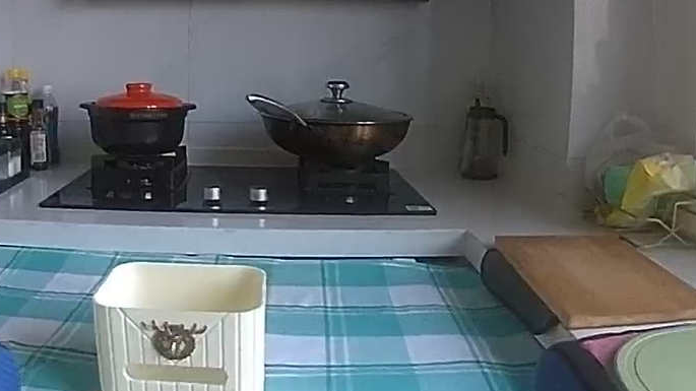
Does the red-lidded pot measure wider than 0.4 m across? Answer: No.
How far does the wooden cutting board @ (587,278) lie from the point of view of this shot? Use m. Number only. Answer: 0.7
